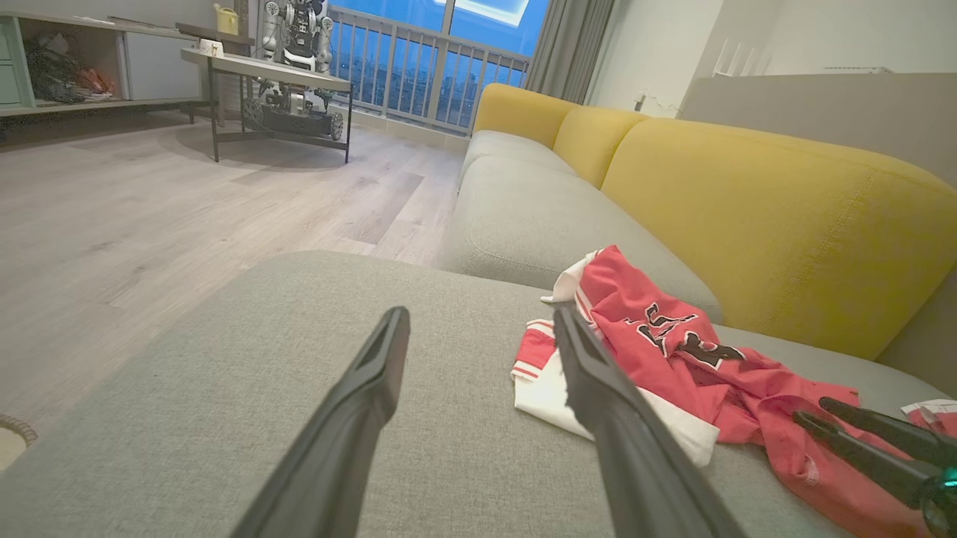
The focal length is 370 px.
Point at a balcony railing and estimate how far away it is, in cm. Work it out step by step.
Position in the image: (419, 68)
Edges: (409, 120), (431, 34)
Apparent span = √((431 - 409)² + (120 - 34)²) = 89 px
True span ≈ 74.6 cm
Depth = focal length · true span / apparent span = 370 · 74.6 / 89 = 310.1 cm
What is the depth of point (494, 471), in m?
0.23
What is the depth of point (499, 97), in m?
2.46
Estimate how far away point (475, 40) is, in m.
3.18
